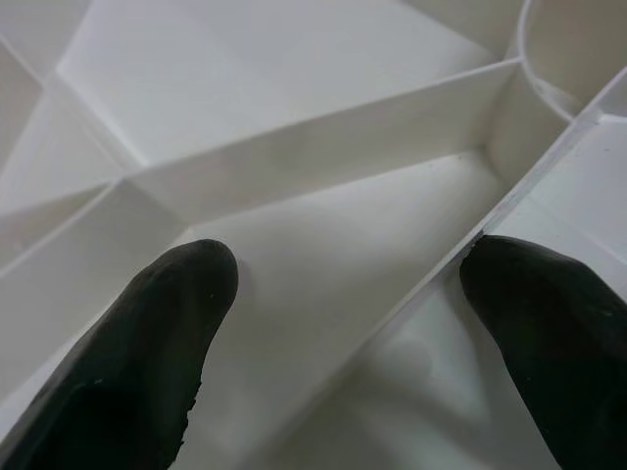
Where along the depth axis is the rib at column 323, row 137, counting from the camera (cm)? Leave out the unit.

10.2

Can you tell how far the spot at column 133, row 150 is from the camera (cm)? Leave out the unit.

13.9

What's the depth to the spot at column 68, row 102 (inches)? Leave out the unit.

6.1

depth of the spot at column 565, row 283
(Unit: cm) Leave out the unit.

6.7

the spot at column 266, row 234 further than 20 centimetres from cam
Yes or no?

no

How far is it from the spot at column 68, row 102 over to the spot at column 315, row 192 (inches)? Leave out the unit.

4.4

